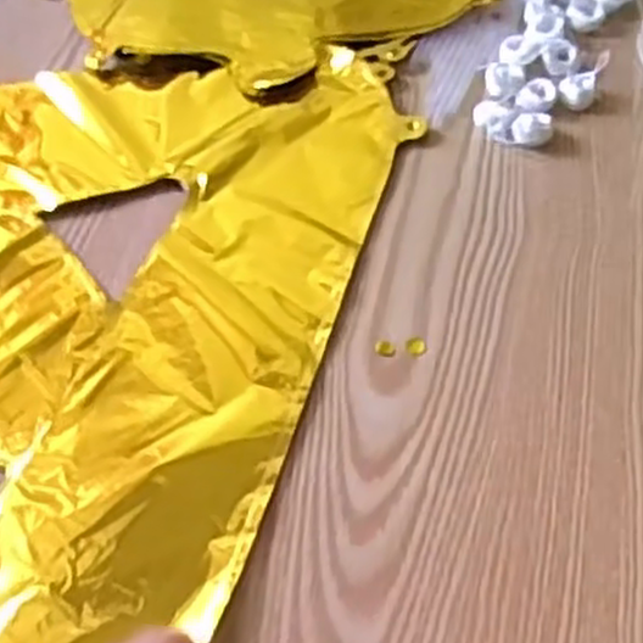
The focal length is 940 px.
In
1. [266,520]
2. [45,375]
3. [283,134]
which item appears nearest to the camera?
[266,520]

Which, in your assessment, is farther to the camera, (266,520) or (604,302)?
(604,302)

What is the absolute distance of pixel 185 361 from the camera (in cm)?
42.5

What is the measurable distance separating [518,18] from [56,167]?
282 mm

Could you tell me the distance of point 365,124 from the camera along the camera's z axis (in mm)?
507

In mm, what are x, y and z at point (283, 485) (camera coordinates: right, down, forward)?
(-15, 67, 389)

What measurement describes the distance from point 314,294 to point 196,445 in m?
0.093

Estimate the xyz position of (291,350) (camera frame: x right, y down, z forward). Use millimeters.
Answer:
(-13, 13, 428)

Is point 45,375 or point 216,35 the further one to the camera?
point 216,35

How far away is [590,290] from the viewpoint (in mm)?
435

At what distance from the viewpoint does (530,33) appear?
20.98 inches

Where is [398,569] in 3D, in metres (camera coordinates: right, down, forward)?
(0.030, 0.095, 0.366)

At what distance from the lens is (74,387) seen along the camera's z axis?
42.4cm

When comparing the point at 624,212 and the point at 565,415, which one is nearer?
the point at 565,415

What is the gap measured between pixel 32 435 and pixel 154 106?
212 mm

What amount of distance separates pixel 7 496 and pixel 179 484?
2.76 inches

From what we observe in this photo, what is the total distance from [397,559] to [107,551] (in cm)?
11.3

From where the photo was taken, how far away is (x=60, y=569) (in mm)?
372

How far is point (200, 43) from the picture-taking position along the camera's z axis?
1.821 feet

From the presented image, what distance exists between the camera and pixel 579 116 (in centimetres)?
50.2

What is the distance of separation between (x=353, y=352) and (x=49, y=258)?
164mm

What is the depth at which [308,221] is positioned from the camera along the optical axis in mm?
472

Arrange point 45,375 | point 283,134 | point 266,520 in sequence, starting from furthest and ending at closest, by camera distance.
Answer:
point 283,134, point 45,375, point 266,520
